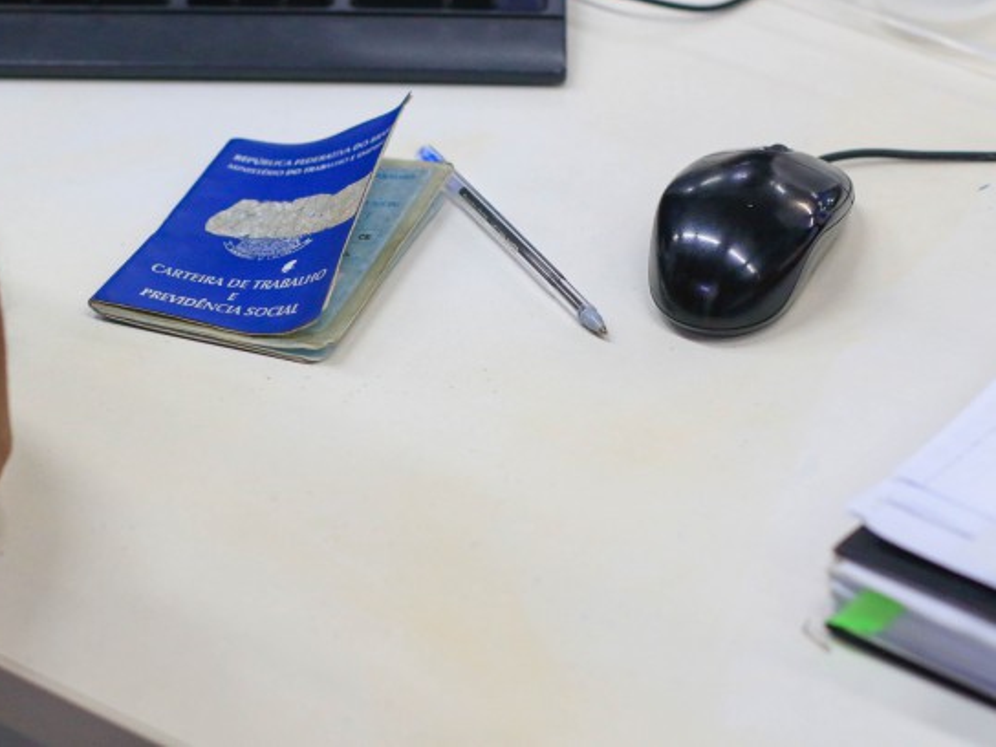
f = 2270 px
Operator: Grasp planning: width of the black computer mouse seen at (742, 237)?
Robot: Best guess: 6.0 cm.
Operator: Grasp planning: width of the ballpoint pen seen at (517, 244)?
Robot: Best guess: 0.7 cm.
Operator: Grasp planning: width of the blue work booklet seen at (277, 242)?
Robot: Best guess: 8.4 cm.
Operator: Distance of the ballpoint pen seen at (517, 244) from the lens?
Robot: Somewhere near 84.3 cm.
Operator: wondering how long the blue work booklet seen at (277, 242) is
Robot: Looks like 13.6 cm.
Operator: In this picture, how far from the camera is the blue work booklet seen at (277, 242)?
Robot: It's 84.1 cm away.
